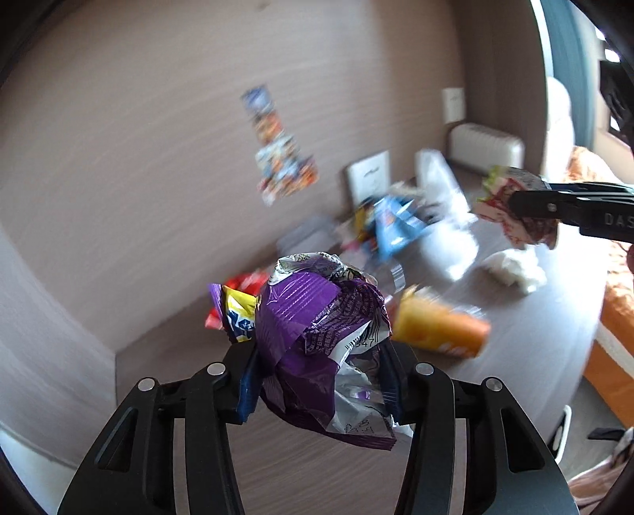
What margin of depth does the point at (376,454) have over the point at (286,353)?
~3.3 inches
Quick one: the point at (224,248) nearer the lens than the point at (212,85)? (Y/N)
N
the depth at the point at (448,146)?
~17.6 inches
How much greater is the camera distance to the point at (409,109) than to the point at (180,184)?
~4.2 inches
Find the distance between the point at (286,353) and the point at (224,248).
~10.3 inches
